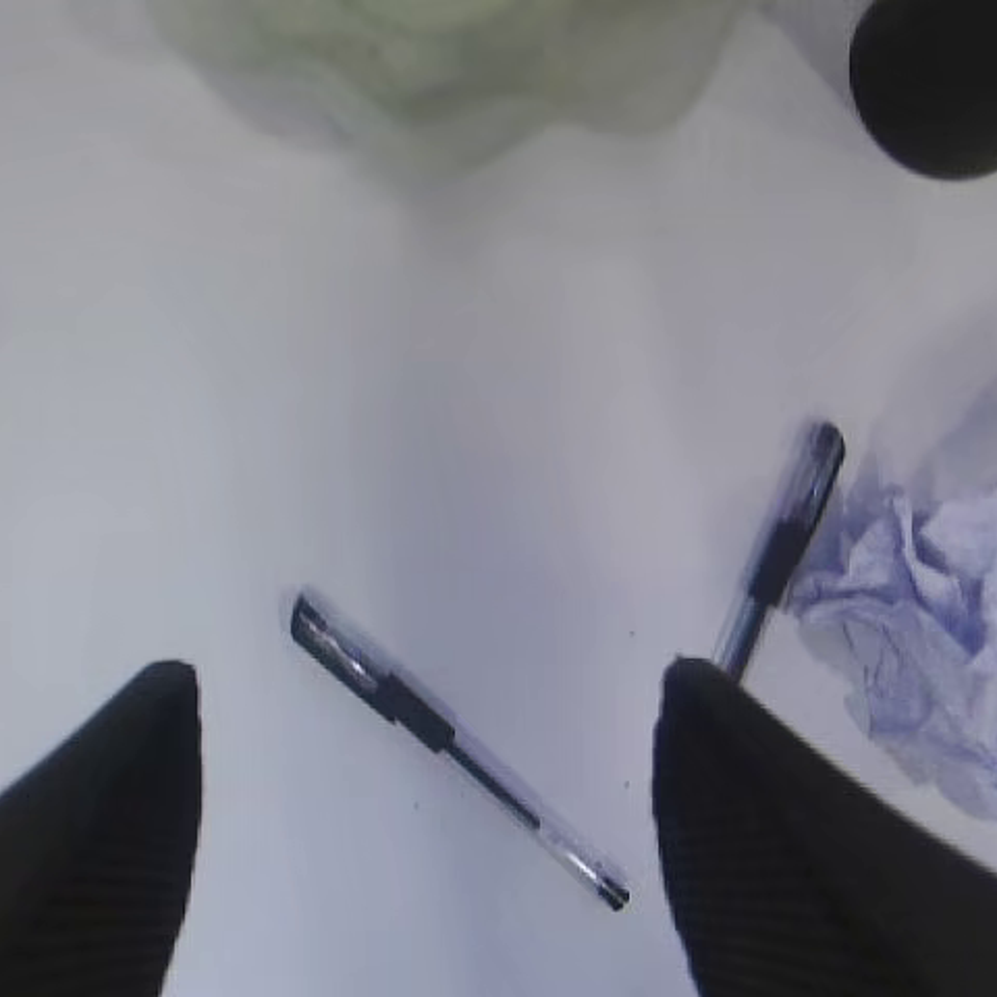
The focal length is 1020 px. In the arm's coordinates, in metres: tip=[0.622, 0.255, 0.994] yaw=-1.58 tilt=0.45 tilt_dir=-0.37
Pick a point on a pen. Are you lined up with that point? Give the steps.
Pen: pixel (331, 644)
Where the gripper would land: (311, 590)
Gap right in the picture ≈ 0.007 m
Gap up in the picture ≈ -0.017 m
Picture right, in the arm's axes = (cos(yaw), sin(yaw)) = (cos(-1.58), sin(-1.58)) = (-0.009, -1.000)
Picture up, in the arm's axes = (-sin(yaw), cos(yaw)) = (1.000, -0.009)
Move = gap right × picture right + gap up × picture up = 0.007 × (-0.009, -1.000) + (-0.017) × (1.000, -0.009) = (-0.017, -0.007) m
Goal = tip + move = (0.622, 0.255) + (-0.017, -0.007) = (0.605, 0.248) m
Length of the move = √((-0.017)² + (-0.007)²) = 0.018 m
Lined up (within 0.02 m)? 0.018 < 0.02, so yes
